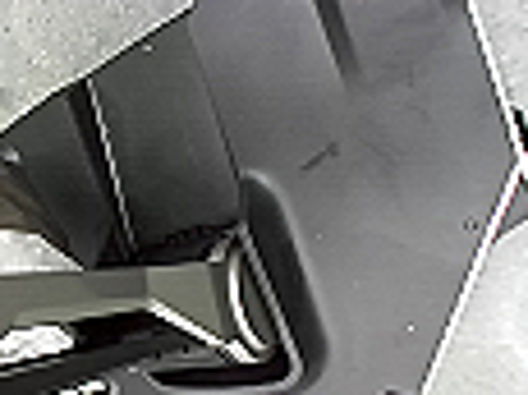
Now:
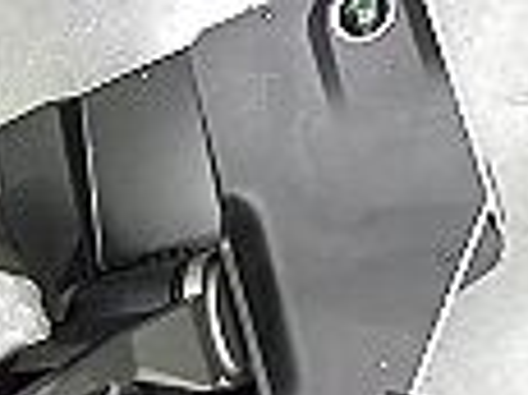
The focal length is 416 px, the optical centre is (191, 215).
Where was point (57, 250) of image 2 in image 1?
[91, 236]
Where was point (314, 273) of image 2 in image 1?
[337, 247]
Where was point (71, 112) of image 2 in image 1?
[80, 97]
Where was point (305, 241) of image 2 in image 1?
[325, 216]
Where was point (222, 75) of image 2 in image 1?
[223, 48]
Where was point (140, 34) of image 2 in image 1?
out of view
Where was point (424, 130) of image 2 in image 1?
[447, 90]
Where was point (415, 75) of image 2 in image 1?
[435, 27]
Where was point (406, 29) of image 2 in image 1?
out of view
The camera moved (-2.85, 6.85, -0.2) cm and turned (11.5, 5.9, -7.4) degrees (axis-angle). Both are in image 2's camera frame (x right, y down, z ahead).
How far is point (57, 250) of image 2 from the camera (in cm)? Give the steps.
Match in image 1: (91, 236)
Lens distortion: small
Without the rotation = (91, 236) rotated by (-11.5, -5.9, 7.4) degrees = (33, 307)
Disparity in y = 307 - 250 = 57 px
Pixels from centre = 307 - 215 = 92 px
Depth = (focal length × move down - pixels from centre × move ahead) / disparity = (416 × 6.85 - 92 × (-0.2)) / 57 = (2849.6 - (-18.4)) / 57 = 2868 / 57 = 50.3 cm
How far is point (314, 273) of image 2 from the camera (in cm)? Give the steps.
Match in image 1: (337, 247)
Lens distortion: small
Without the rotation = (337, 247) rotated by (-11.5, -5.9, 7.4) degrees = (284, 347)
Disparity in y = 347 - 273 = 74 px
Pixels from centre = 347 - 215 = 132 px
Depth = (focal length × move down - pixels from centre × move ahead) / disparity = (416 × 6.85 - 132 × (-0.2)) / 74 = (2849.6 - (-26.4)) / 74 = 2876 / 74 = 38.9 cm
